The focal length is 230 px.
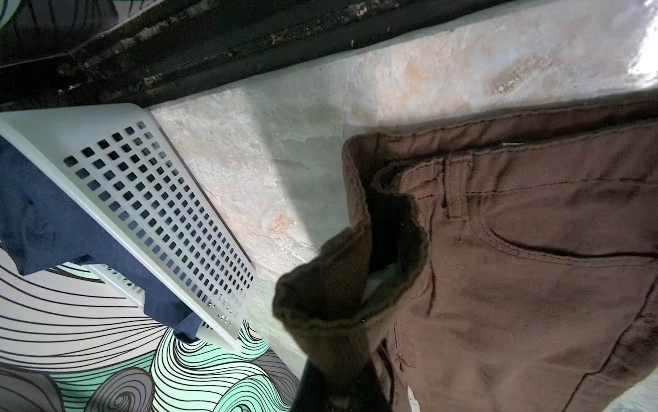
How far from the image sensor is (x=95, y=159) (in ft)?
0.628

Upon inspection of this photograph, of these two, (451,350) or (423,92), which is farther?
(451,350)

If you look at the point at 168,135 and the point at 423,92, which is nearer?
the point at 423,92

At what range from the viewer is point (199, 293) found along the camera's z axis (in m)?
0.277

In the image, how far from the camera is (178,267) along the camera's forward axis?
0.251m

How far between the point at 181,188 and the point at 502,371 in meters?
0.421

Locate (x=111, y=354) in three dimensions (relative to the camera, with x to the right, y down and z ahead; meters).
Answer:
(-0.393, 0.245, 0.399)

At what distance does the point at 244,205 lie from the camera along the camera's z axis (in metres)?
0.292

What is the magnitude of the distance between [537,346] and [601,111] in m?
0.205

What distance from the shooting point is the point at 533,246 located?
0.537ft

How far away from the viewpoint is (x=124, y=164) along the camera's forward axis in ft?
0.700

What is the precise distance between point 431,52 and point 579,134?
91mm

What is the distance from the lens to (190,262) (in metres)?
0.267

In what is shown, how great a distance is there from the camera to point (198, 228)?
0.283m

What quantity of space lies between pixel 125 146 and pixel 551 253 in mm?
362

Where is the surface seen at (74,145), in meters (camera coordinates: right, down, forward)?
(-0.206, -0.042, 0.180)
